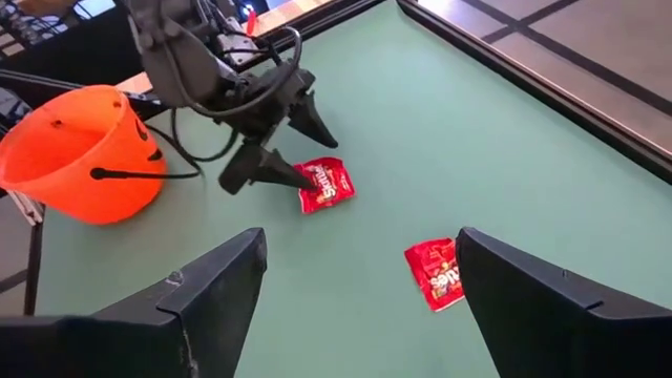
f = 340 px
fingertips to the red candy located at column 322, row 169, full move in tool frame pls 27 millimeters to the left, 81 millimeters down, 347 millimeters forward.
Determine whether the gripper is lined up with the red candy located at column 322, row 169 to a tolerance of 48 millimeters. Nope.
